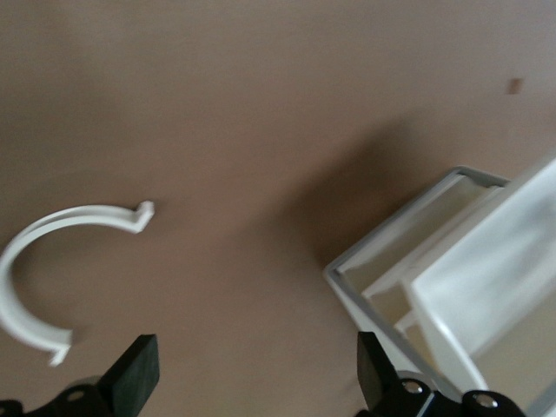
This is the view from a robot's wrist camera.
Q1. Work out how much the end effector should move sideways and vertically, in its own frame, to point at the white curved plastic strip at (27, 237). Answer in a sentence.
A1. The alignment correction needed for the white curved plastic strip at (27, 237) in the gripper's frame is 22.1 cm left and 2.7 cm up.

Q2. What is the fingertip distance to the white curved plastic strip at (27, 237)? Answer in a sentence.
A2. The fingertips are 26.4 cm from the white curved plastic strip at (27, 237).

